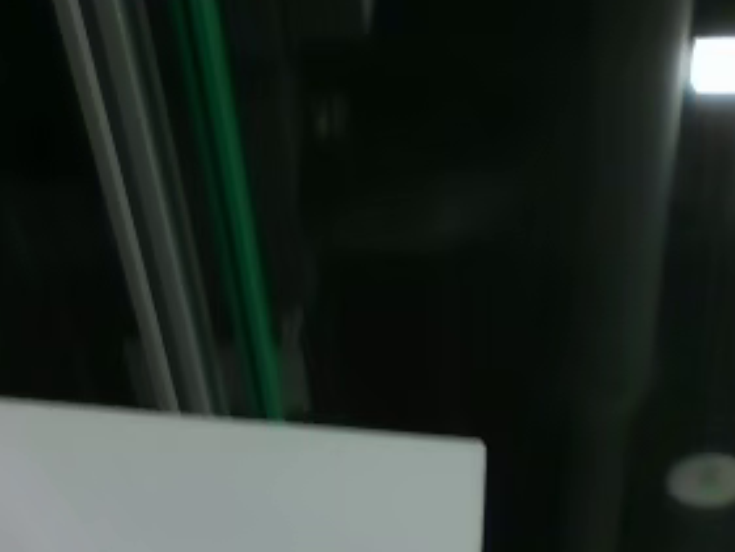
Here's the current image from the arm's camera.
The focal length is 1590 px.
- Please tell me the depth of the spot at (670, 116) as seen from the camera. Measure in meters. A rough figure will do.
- ~2.93m
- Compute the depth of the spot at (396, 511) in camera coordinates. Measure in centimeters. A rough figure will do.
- ~105cm
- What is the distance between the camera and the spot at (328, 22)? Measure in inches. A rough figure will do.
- ~112in
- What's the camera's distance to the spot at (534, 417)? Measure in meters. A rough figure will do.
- ~3.49m
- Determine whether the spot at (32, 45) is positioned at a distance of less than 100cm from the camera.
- no
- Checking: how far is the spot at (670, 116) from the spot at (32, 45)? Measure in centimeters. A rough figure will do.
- ~114cm
